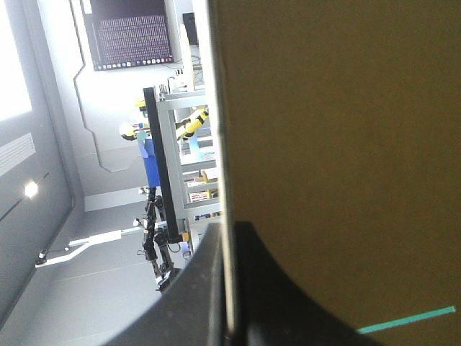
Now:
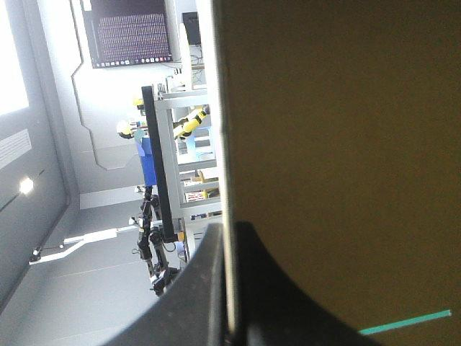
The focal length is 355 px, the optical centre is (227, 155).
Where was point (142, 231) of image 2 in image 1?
[146, 232]
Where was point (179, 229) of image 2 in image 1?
[184, 230]
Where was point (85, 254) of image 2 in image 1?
[90, 256]
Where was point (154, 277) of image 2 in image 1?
[160, 277]
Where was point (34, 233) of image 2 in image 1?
[40, 236]
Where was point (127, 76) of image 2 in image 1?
[128, 78]
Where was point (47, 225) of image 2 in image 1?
[52, 228]
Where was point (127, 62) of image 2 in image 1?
[128, 64]
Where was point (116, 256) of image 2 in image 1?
[121, 258]
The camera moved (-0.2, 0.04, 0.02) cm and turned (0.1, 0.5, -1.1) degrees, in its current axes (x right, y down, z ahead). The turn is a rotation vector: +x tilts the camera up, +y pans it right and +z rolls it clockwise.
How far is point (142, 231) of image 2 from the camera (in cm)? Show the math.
In image 1: (146, 232)
Lens distortion: small
Without the rotation = (146, 232) rotated by (-0.1, -0.5, 1.1) degrees = (141, 231)
Disparity in x = 141 - 142 = -1 px, too small to triangulate
Estimated depth ~ 210.8 cm
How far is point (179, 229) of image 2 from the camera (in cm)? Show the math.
In image 1: (184, 230)
Lens distortion: small
Without the rotation = (184, 230) rotated by (-0.1, -0.5, 1.1) degrees = (179, 230)
Disparity in y = 230 - 229 = 1 px, too small to triangulate
Estimated depth ~ 211.6 cm
